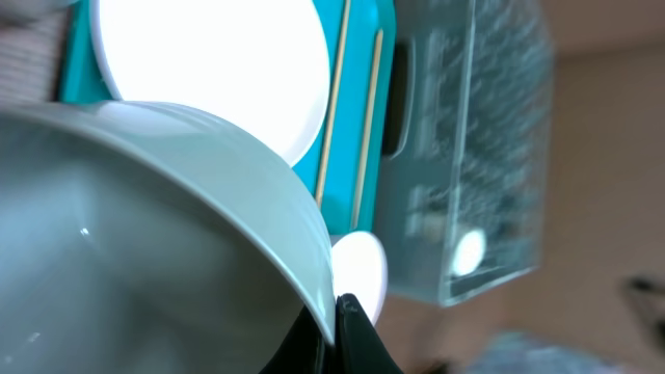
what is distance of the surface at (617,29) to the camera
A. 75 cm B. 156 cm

A.

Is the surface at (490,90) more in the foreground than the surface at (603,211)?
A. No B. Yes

B.

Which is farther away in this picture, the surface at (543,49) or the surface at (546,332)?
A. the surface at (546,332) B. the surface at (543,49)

A.

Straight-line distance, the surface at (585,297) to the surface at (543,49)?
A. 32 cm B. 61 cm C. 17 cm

B.

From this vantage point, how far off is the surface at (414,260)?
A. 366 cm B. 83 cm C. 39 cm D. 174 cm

C.

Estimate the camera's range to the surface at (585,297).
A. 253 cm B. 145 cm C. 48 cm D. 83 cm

D.

